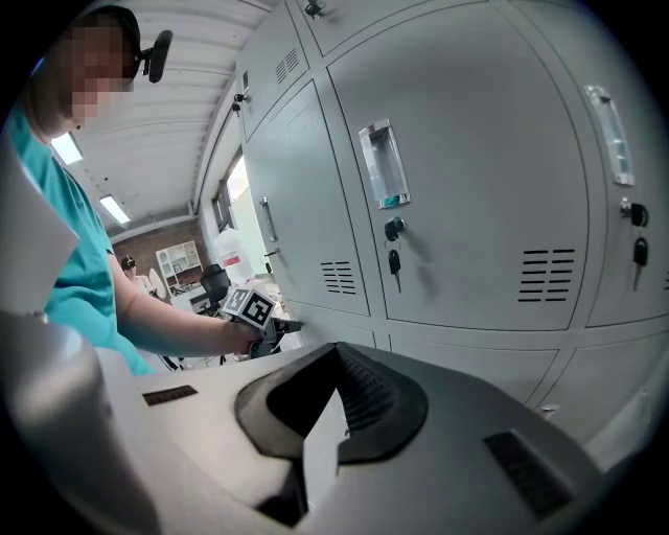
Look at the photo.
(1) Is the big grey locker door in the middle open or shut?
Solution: Shut.
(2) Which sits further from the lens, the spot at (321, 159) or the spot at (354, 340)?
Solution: The spot at (354, 340)
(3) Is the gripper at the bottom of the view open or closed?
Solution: It looks open.
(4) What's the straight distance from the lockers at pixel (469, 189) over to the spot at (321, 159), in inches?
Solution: 8.0 inches
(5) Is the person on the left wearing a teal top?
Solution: Yes, the person on the left has a teal top on.
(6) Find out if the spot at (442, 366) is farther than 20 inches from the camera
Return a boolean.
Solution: False
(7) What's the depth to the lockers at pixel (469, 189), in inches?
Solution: 4.8 inches
